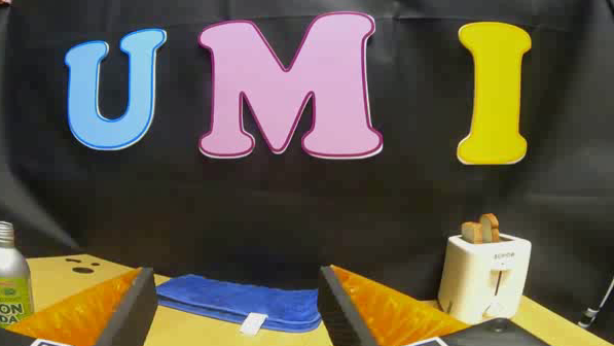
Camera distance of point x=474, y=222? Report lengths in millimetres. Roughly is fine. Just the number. 594
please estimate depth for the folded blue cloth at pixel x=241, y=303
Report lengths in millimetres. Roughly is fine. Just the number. 623
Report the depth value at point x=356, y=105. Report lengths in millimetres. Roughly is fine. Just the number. 663
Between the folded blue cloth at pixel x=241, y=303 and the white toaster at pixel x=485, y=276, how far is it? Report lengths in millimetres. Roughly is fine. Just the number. 462
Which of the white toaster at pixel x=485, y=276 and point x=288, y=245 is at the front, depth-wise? white toaster at pixel x=485, y=276
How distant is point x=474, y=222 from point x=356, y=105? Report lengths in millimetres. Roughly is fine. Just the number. 364
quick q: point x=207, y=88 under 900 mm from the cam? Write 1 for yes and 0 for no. 1
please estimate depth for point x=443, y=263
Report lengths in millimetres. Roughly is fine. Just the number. 661
